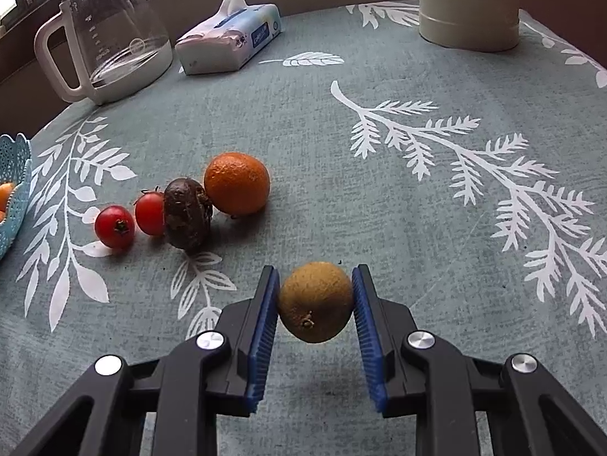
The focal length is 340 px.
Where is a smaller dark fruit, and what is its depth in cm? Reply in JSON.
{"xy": [188, 213], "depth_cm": 18.1}
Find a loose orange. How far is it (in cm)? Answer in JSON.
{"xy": [236, 184], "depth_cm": 18.9}
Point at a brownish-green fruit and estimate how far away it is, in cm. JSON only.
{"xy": [314, 301], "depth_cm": 10.6}
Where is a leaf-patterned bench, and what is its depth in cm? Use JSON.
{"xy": [430, 210], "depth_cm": 17.8}
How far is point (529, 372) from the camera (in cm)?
5.8
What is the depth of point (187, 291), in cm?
16.9
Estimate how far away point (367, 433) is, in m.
0.104
